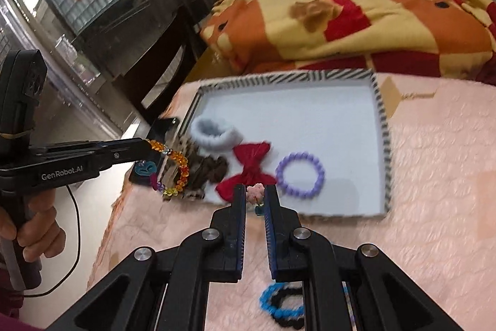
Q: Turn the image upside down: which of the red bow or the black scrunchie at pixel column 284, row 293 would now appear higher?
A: the black scrunchie
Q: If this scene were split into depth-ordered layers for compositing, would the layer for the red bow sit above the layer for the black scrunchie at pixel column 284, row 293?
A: no
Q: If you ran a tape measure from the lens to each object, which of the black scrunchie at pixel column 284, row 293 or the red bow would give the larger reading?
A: the red bow
